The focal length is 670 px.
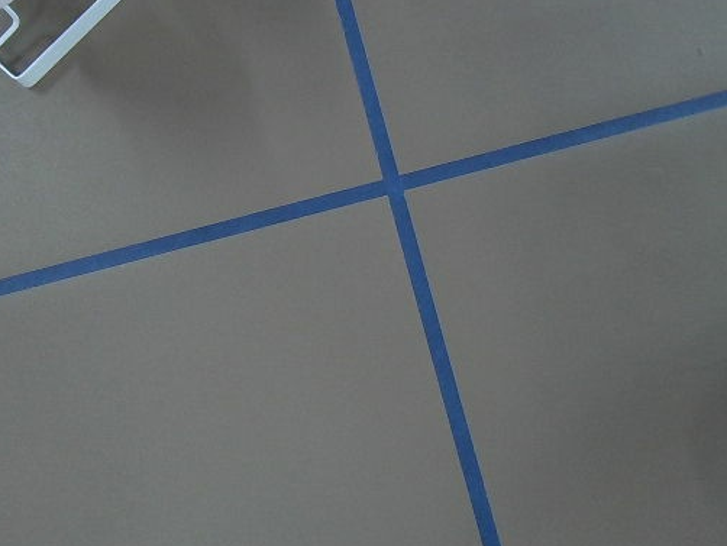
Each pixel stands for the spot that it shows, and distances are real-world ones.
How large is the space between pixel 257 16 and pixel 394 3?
8.7 centimetres

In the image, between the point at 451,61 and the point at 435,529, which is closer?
the point at 435,529

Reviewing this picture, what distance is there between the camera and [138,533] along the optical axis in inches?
15.46

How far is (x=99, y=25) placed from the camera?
0.431m

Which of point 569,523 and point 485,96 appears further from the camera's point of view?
point 485,96

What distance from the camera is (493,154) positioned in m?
0.410

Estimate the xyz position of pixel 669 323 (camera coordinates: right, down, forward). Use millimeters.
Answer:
(181, 30, 394)

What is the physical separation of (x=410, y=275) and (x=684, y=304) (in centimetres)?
16.3

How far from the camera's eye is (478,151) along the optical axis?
16.16 inches

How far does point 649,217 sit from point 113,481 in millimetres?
354

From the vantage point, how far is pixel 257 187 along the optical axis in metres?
0.414

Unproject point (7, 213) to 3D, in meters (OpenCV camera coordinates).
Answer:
(-0.218, -0.036, 0.419)

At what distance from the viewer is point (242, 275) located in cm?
40.8

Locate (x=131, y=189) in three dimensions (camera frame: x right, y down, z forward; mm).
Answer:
(-142, -51, 417)

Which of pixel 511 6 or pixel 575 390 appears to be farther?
pixel 511 6

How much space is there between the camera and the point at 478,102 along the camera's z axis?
41.4 centimetres

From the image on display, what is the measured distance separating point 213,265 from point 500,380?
0.605ft

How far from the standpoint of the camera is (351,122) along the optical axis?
1.365 ft

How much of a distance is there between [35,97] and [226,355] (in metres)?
0.203

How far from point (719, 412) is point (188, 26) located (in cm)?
39.7

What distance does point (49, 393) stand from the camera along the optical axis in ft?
1.327
